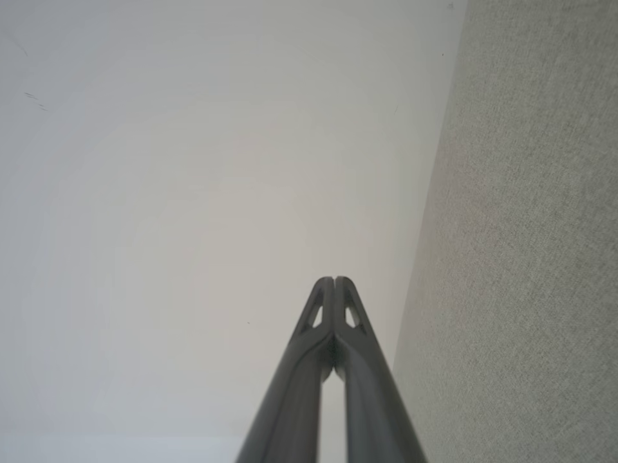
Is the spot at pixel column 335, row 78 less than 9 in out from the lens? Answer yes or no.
no
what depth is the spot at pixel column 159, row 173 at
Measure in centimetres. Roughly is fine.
52 cm
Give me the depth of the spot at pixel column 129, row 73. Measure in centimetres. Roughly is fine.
46 cm
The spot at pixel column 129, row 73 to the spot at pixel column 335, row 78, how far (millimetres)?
297 mm
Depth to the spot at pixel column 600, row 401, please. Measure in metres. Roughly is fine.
0.13 m
